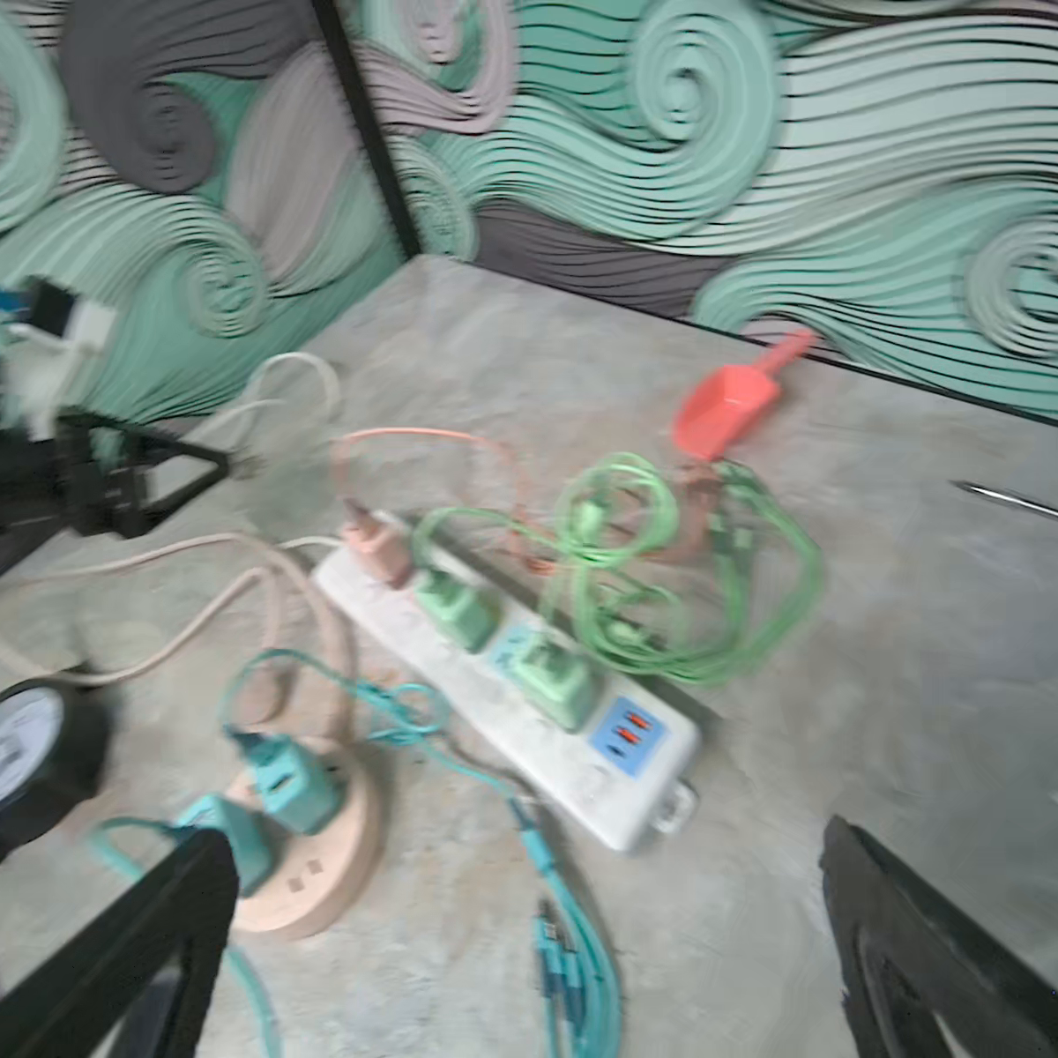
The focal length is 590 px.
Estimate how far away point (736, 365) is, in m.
0.54
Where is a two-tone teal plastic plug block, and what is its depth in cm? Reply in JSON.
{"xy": [459, 607], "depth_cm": 35.9}
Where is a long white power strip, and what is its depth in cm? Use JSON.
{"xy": [607, 769], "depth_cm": 32.7}
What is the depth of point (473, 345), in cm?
66.3
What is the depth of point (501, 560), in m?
0.47
